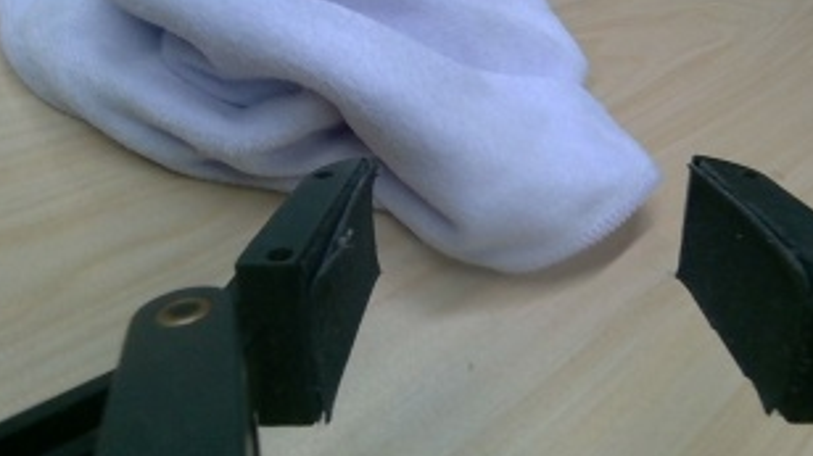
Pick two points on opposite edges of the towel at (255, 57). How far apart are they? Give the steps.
Real size ~ 21.2 cm
Opposite edges: (6, 57), (582, 57)
Apparent size = 582 - 6 = 576 px
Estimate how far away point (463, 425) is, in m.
0.16
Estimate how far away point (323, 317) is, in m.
0.07
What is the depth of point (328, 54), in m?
0.17
